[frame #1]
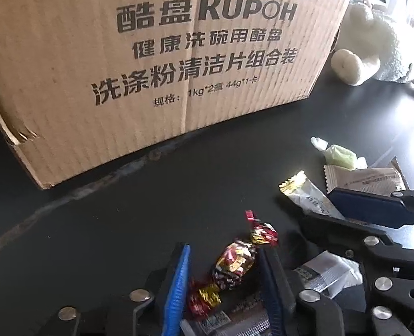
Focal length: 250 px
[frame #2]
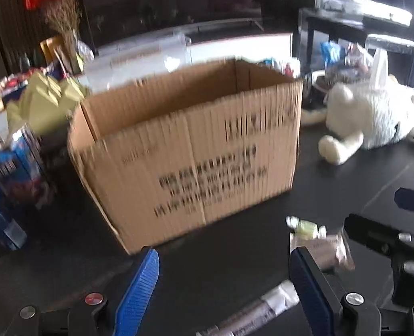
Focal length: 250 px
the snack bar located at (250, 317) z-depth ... 7.5 inches
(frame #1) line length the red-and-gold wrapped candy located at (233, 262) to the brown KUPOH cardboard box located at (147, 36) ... 4.4 inches
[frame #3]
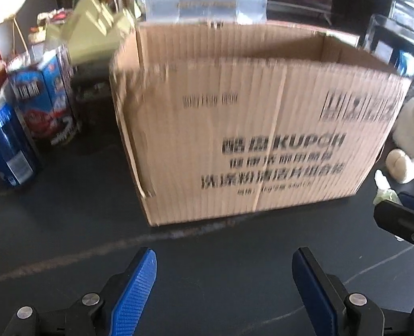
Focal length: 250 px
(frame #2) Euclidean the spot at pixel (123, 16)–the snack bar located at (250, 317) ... 63.2 inches
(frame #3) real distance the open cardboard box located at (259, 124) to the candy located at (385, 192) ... 3.9 inches
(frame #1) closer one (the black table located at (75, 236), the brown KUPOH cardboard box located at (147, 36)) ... the brown KUPOH cardboard box
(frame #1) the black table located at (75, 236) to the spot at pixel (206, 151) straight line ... 3.9 inches
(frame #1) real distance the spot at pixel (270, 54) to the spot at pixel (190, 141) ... 3.1 inches
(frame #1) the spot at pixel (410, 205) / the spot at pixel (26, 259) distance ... 8.9 inches
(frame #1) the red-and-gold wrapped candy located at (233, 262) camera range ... 4.3 inches
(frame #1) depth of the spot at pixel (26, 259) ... 4.3 inches
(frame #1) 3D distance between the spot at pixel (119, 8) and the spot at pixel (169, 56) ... 1.5 inches
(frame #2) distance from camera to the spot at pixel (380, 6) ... 45.4 inches
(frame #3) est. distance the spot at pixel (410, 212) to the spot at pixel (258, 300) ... 5.3 inches
